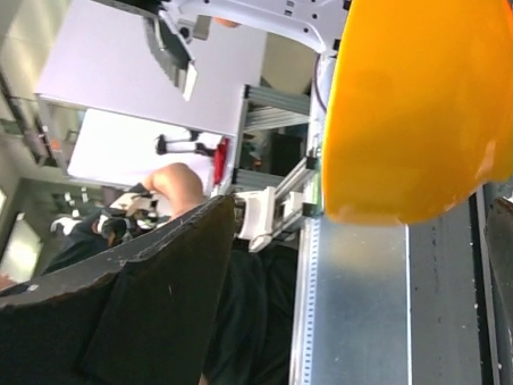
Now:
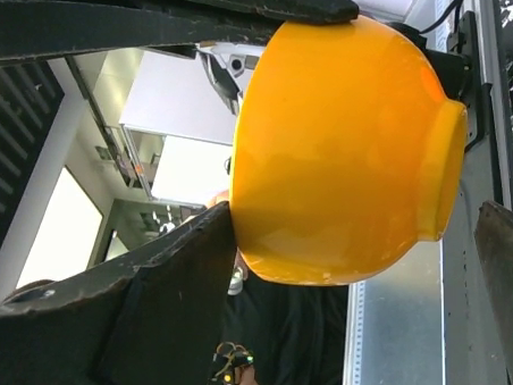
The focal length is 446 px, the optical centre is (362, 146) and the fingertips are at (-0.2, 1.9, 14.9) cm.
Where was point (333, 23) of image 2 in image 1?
out of view
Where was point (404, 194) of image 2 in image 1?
[486, 139]
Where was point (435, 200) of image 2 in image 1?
out of view
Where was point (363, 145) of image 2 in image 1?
[457, 81]
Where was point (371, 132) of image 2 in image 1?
[467, 70]
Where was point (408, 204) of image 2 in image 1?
[489, 151]
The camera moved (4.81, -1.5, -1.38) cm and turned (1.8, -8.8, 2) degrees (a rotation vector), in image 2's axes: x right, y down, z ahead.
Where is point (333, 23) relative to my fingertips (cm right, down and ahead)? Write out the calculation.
Same point in image 1: out of view, so can't triangulate
Depth ≈ 14.6 cm
Right of the camera = (x - centre x) × depth / focal length = (333 - 362) × 14.6 / 446 = -0.9 cm
Down from the camera = (y - centre y) × depth / focal length = (23 - 146) × 14.6 / 446 = -4.0 cm
From the fingertips = (right, down, depth) - fingertips = (-0.9, -4.0, 14.6) - (-0.2, 1.9, 14.9) = (-0.7, -5.9, -0.3) cm
Is that point where the fingertips would close? no
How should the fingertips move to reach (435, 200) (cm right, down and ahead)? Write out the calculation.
Same point in image 1: out of view, so can't triangulate
Depth ≈ 14.3 cm
Right of the camera = (x - centre x) × depth / focal length = (435 - 362) × 14.3 / 446 = 2.3 cm
Down from the camera = (y - centre y) × depth / focal length = (200 - 146) × 14.3 / 446 = 1.7 cm
From the fingertips = (right, down, depth) - fingertips = (2.3, 1.7, 14.3) - (-0.2, 1.9, 14.9) = (2.5, -0.2, -0.6) cm
Is that point where the fingertips would close? maybe
